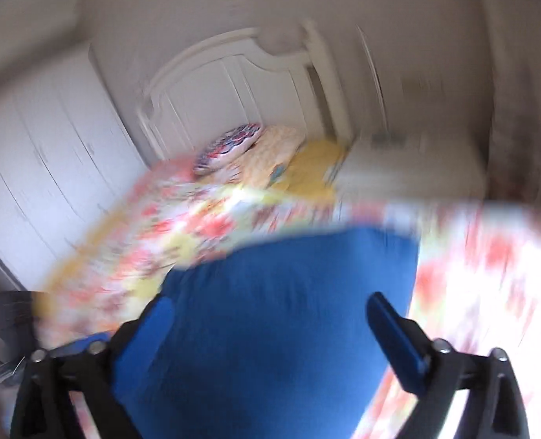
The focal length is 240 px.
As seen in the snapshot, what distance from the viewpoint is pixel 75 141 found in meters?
1.504

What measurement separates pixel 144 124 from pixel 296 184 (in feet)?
5.062

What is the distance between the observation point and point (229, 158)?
0.985 meters

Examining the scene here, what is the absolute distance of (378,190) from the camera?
69.6 centimetres

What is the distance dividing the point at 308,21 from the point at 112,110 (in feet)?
6.281

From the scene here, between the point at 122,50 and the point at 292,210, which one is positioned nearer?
the point at 292,210

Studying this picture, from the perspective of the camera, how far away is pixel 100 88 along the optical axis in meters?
1.591

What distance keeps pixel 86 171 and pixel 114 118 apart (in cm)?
55.9

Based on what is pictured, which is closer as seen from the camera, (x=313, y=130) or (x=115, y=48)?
(x=313, y=130)

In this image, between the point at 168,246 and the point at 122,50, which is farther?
the point at 122,50

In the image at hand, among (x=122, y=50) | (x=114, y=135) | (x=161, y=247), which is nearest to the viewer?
(x=161, y=247)

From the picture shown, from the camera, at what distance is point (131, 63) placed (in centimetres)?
136.4

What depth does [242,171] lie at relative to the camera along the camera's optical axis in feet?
2.990

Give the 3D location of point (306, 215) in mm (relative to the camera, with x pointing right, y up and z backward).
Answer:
(64, 7, -427)

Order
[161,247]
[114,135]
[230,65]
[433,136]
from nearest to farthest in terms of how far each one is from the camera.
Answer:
[161,247], [433,136], [230,65], [114,135]

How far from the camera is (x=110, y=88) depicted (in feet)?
5.446

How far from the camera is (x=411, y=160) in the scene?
68.2cm

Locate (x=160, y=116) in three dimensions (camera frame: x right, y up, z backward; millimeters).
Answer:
(-805, 771, -1550)

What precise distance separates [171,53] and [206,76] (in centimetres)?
35.7

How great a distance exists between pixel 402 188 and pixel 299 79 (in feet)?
2.154

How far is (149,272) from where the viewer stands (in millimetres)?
413

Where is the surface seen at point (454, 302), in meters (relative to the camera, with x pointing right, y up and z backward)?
(0.205, -0.090, -0.201)

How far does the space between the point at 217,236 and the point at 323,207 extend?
0.675ft
